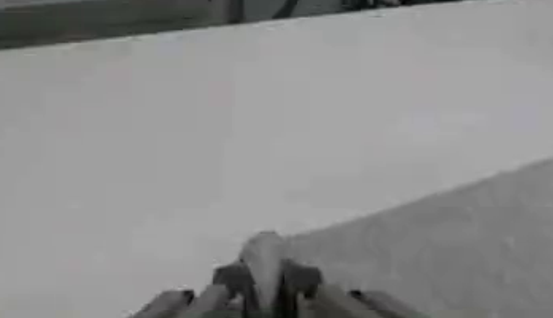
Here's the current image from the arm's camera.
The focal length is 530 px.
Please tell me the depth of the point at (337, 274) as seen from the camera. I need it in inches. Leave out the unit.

9.4

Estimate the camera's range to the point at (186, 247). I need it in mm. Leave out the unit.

243

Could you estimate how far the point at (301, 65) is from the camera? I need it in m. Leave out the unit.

0.401

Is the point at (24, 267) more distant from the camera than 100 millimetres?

Yes

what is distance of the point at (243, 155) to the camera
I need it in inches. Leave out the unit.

12.0

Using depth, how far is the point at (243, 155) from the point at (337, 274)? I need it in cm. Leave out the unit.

9.7

